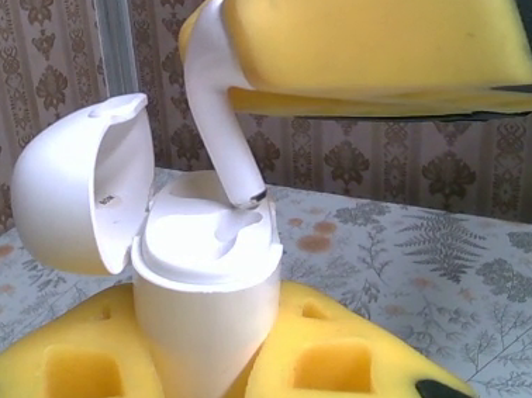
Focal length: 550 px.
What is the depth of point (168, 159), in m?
1.007
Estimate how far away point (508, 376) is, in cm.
44.1
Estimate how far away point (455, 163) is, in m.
0.737
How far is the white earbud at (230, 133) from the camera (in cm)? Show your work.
True size ≈ 2.9 cm
Opposite edges: (198, 20), (251, 204)
Size in pixels = √((251 - 198)² + (204 - 20)²) = 191 px
Distance = focal length × true size / size in pixels = 550 × 2.9 / 191 = 8.4 cm
